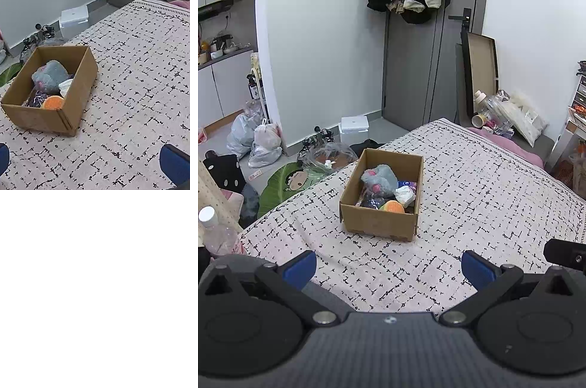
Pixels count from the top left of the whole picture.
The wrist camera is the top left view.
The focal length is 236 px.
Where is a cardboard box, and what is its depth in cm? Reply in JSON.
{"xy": [42, 117], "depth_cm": 46.5}
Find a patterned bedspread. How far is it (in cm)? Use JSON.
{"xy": [187, 86], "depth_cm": 50.9}
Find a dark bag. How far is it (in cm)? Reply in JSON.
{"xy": [38, 100], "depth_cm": 53.6}
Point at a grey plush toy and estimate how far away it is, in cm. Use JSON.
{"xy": [53, 75], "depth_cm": 54.8}
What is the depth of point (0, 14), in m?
1.464
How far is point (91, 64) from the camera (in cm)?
56.1
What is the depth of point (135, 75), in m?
0.582
